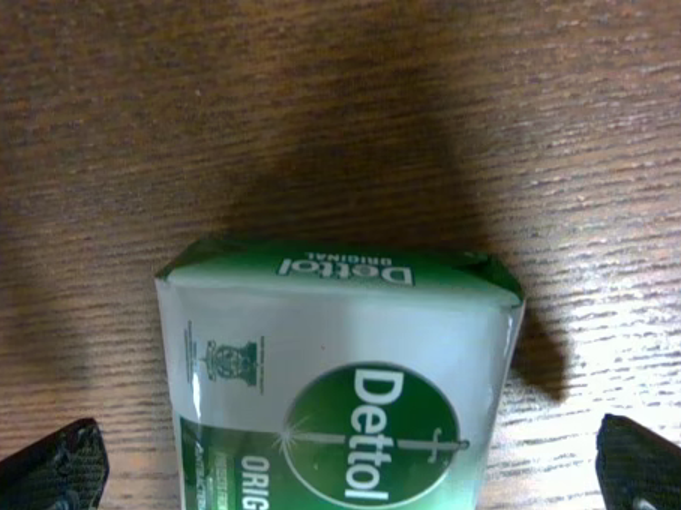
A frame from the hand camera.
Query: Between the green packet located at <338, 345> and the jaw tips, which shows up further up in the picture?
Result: the green packet located at <338, 345>
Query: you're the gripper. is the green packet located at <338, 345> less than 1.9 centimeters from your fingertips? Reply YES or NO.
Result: NO
